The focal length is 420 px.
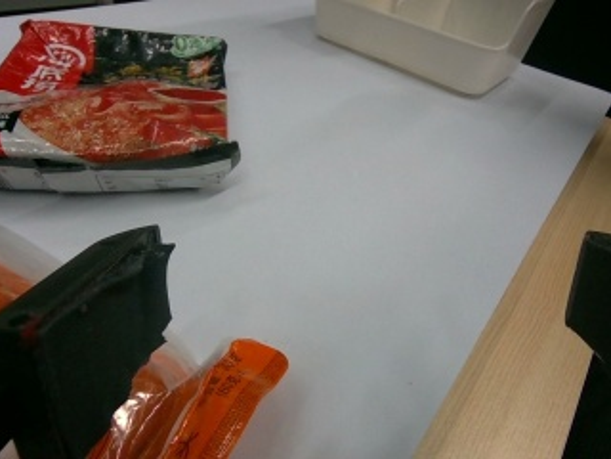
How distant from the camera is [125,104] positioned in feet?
0.76

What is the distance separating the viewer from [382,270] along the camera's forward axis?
0.717ft

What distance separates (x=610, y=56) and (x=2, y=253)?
25.26 inches

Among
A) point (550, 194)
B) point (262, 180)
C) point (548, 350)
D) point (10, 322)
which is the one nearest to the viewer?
point (10, 322)

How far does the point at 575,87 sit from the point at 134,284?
570 mm

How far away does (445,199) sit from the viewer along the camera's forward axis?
0.27 meters

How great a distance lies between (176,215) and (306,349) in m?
0.11

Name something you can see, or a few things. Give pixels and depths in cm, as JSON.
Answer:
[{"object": "orange packet", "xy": [201, 406], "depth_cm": 13.4}, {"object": "white tray", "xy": [430, 37], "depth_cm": 39.0}]

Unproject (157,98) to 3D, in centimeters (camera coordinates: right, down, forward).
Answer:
(-8.7, -7.7, 24.9)

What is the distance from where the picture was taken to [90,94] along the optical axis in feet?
0.78

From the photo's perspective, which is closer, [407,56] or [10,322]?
[10,322]

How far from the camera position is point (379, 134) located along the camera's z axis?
329mm

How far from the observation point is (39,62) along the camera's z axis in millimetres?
295

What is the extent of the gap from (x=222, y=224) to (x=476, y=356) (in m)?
0.15

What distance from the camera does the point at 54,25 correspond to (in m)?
0.33

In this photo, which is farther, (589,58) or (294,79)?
(589,58)

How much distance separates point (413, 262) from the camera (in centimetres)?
22.5

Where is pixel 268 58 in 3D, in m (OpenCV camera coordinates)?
(-0.037, -0.172, 0.420)
